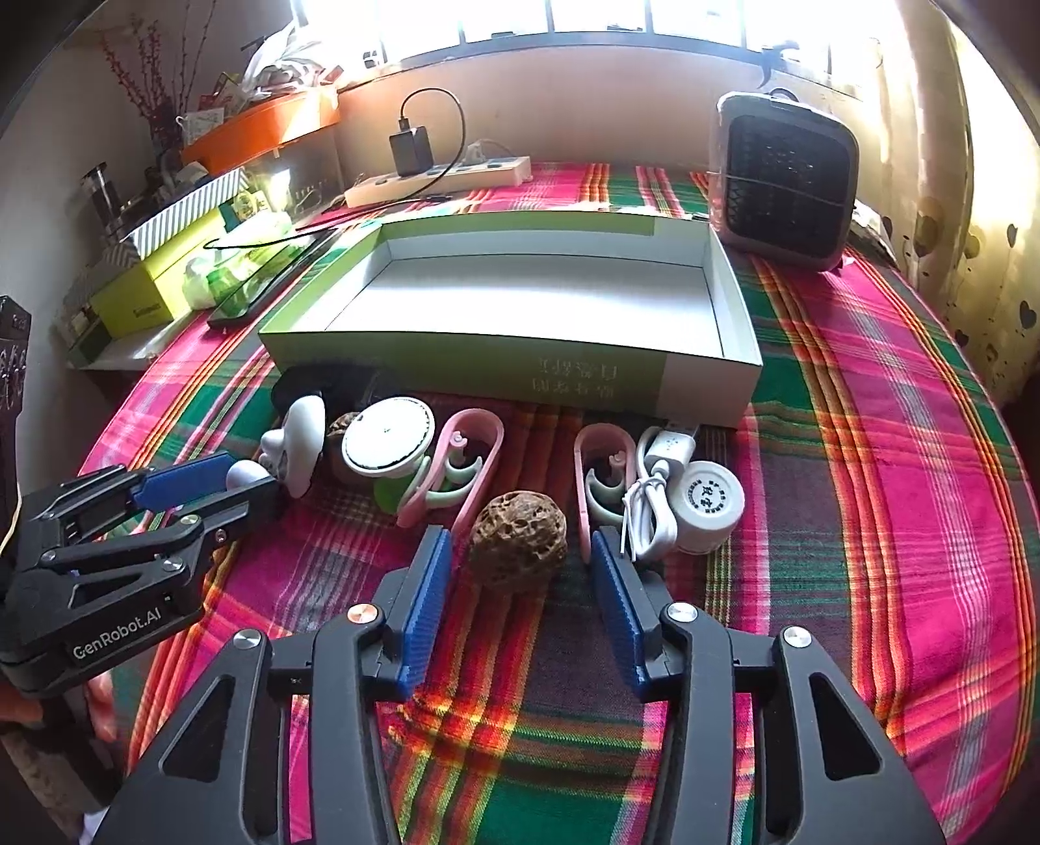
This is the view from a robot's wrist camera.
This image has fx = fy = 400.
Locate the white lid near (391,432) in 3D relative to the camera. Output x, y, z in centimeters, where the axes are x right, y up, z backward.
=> (-4.2, 0.1, -13.0)
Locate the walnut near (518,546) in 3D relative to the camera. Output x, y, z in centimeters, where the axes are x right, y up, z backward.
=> (0.0, -3.0, -10.5)
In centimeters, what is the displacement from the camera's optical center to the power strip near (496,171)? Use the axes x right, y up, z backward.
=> (-2.5, 30.9, -39.4)
